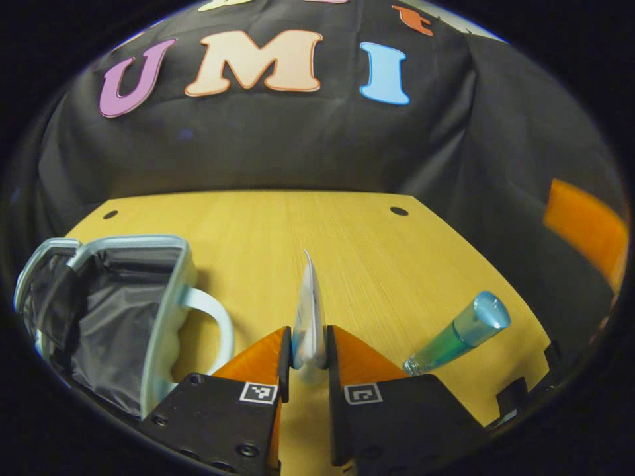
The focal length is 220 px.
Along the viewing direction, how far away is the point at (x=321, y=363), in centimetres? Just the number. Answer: 9.2
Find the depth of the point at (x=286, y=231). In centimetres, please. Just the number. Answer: 41.1
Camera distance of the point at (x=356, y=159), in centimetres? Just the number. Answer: 57.6
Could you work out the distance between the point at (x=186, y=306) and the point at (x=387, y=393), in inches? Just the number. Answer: 8.5
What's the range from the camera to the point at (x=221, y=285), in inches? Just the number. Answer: 10.7
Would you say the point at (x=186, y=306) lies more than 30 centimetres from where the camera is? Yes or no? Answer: No.
